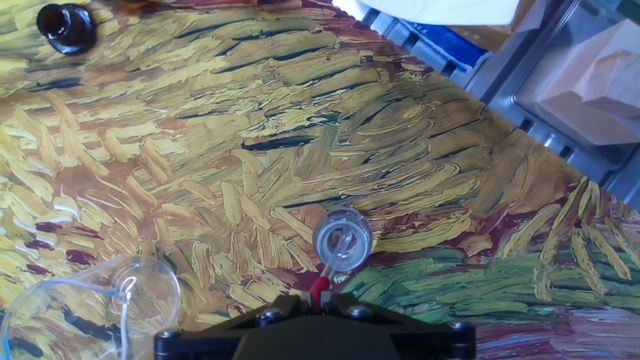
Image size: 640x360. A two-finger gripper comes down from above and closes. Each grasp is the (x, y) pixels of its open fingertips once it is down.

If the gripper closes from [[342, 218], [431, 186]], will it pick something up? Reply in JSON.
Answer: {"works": false, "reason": "finger_hits_object"}

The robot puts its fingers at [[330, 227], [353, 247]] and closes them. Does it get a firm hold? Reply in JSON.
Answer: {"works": false, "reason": "too_narrow"}

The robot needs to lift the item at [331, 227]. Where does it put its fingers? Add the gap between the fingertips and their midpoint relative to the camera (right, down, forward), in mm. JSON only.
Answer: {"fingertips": [[301, 230], [385, 242]], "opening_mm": 65, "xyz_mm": [15, 47, 346]}

